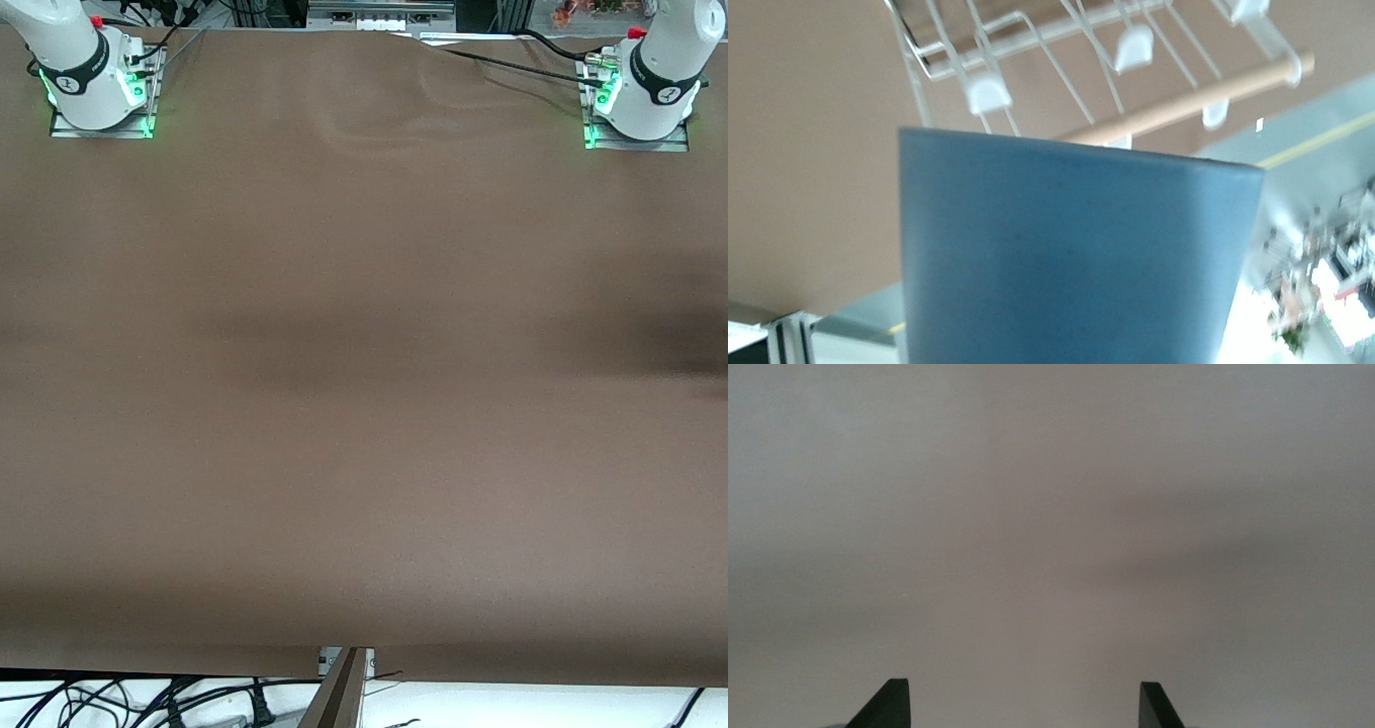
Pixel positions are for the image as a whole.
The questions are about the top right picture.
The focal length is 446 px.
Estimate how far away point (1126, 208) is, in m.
0.076
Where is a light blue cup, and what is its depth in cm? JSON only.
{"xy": [1067, 322], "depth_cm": 8.2}
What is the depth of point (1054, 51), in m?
0.411
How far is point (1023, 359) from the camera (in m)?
0.084
